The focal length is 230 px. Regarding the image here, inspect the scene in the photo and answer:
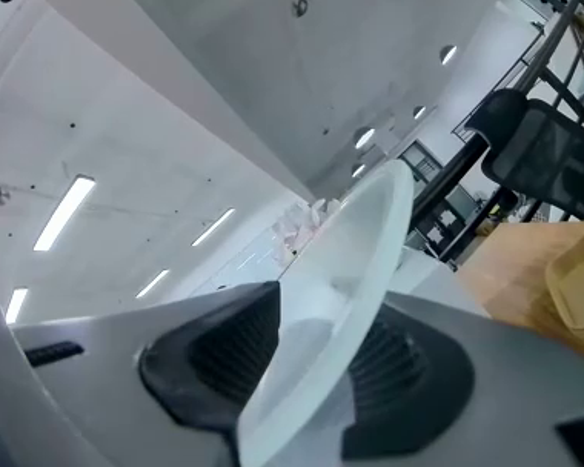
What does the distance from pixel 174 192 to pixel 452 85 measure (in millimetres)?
6520

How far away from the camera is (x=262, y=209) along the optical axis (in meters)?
5.302

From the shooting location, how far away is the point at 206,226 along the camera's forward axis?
16.115 ft

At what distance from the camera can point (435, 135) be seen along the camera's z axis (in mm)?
5019

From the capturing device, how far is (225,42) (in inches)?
65.70

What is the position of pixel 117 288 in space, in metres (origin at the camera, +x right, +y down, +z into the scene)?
(-3.692, 1.327, 4.505)

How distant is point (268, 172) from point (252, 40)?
1.427 m

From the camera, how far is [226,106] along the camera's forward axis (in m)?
1.271

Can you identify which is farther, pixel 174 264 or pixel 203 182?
pixel 174 264

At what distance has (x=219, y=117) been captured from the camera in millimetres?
1313

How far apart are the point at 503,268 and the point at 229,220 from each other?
510.0 centimetres

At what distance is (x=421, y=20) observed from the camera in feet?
7.929

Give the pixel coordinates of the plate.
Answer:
(341, 278)

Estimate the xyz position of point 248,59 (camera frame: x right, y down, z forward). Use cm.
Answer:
(-49.7, -177.6, 194.9)

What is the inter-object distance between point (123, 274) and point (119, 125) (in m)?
3.377

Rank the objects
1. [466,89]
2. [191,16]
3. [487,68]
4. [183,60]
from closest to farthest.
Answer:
[183,60], [191,16], [487,68], [466,89]

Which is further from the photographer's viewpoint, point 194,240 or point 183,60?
point 194,240

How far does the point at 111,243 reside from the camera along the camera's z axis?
136.18 inches
